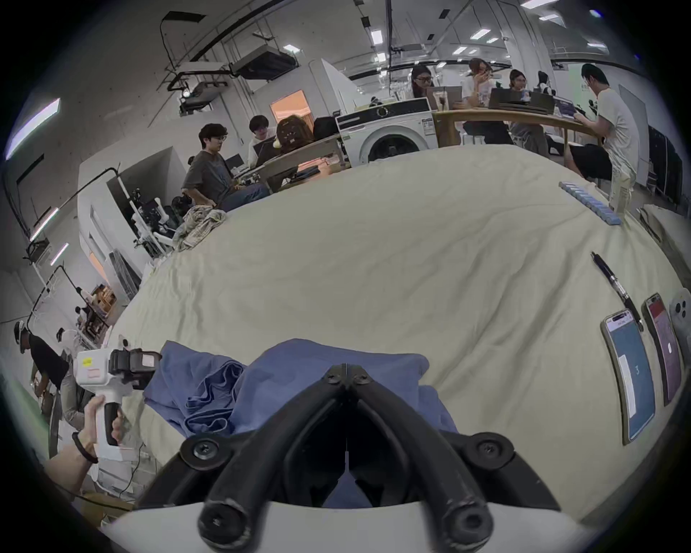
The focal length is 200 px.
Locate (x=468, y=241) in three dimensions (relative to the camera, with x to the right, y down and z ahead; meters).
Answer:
(0.181, -0.052, 0.263)

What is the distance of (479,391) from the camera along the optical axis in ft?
0.428

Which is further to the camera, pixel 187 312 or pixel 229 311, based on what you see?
pixel 187 312

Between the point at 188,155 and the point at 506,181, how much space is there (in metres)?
5.855

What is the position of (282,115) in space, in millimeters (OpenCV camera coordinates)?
(-1857, -4795, 4646)

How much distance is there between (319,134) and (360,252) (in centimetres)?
135.0

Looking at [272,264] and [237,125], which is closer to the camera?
[272,264]

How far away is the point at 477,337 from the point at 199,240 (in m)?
1.087

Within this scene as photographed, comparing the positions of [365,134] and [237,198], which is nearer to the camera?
[365,134]

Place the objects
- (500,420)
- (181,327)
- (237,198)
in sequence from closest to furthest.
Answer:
(500,420) < (181,327) < (237,198)

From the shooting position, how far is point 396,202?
42.9cm

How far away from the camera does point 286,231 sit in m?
0.502

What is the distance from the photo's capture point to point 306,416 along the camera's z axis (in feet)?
0.206

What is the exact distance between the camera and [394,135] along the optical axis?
3.431 feet

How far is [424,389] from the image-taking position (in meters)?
0.144

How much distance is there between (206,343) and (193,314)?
126 millimetres

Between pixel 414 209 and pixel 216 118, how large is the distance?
680.9 cm

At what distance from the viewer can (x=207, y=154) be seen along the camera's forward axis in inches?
50.00

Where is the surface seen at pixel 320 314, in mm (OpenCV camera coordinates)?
(-32, 48, 256)

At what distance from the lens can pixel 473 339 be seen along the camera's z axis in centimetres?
16.6

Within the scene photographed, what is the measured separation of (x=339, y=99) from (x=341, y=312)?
653.9 centimetres

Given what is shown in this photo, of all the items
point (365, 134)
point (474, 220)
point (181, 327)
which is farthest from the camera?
point (365, 134)

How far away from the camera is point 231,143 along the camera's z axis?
4.445 m
